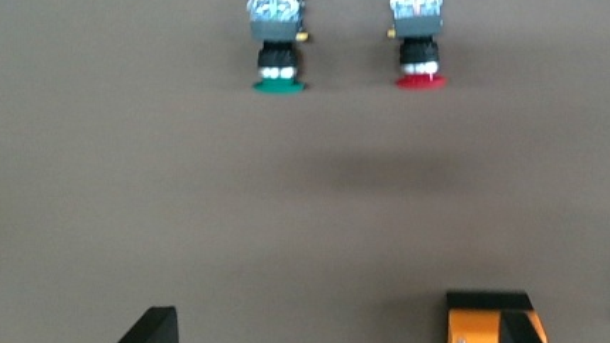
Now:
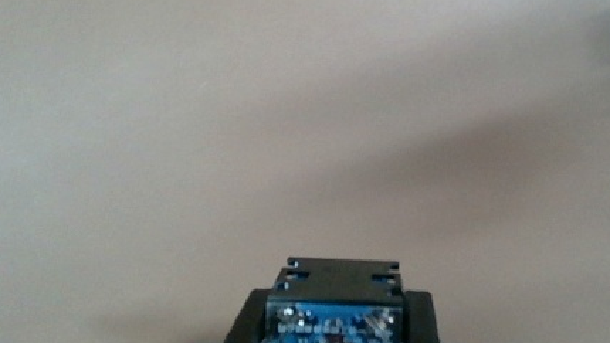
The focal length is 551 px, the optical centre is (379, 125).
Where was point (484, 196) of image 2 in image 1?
[85, 130]
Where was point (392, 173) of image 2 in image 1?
out of view
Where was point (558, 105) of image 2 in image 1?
[173, 64]
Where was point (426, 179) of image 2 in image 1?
[30, 95]
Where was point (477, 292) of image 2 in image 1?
[59, 223]
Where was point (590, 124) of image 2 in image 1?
[200, 92]
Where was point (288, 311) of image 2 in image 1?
moved
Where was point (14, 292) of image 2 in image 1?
out of view
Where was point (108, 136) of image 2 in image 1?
out of view
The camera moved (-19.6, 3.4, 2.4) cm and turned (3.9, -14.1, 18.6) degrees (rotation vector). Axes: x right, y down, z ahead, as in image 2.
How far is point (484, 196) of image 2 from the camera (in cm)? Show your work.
Same point in image 1: (85, 130)
Lens distortion: small
Corrected for the turn = (85, 130) rotated by (-3.9, 14.1, -18.6) degrees = (259, 230)
Parallax in x = 259 - 484 = -225 px
Pixels from centre = 259 - 379 = -120 px
Depth = (focal length * move right - pixels from centre * move ahead) / parallax = (551 * (-19.6) - (-120) * 2.4) / (-225) = (-10799.6 - (-288)) / (-225) = -10511.6 / (-225) = 46.7 cm
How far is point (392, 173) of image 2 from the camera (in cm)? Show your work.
Same point in image 1: out of view, so can't triangulate
Estimated depth ~ 47.1 cm
